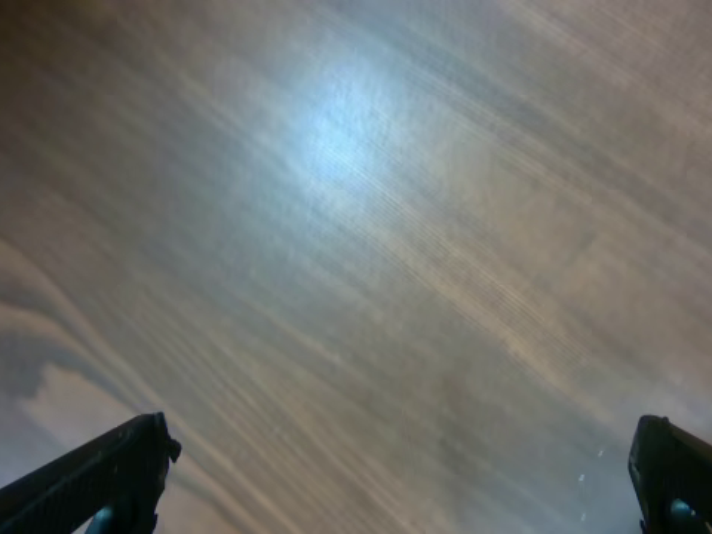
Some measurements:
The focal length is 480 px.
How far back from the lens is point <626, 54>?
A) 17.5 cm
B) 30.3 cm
B
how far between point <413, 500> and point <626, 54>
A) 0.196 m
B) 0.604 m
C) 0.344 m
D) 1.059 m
C
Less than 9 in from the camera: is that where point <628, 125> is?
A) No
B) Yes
A
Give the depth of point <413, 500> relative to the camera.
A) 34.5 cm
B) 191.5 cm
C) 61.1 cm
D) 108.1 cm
A
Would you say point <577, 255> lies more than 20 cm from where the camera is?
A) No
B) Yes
B
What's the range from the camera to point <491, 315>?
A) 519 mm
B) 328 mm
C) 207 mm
B
